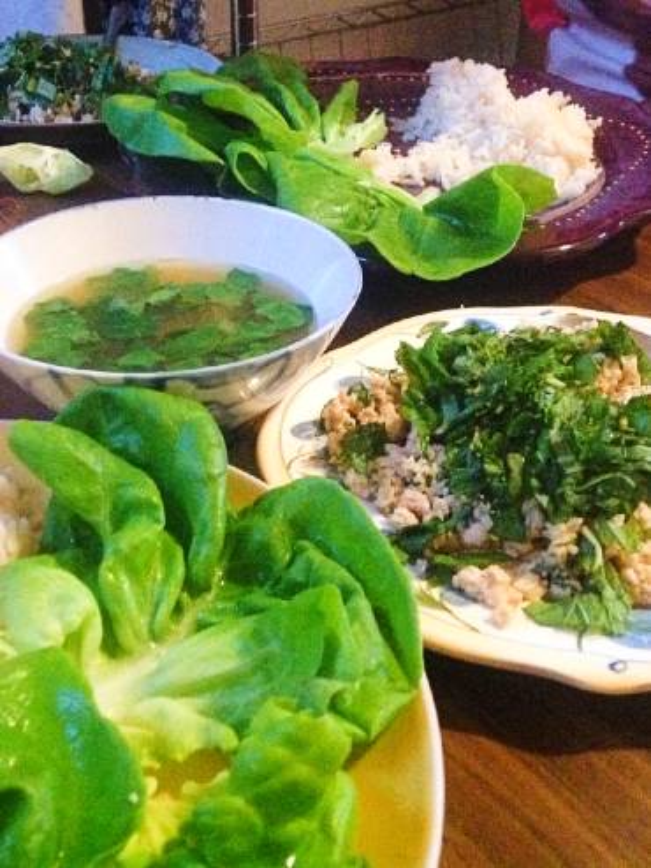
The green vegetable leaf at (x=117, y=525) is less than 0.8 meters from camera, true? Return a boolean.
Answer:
True
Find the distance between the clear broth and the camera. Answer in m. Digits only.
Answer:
0.745
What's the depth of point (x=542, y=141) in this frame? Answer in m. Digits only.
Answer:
0.947
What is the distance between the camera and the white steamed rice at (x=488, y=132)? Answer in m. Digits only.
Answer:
0.983
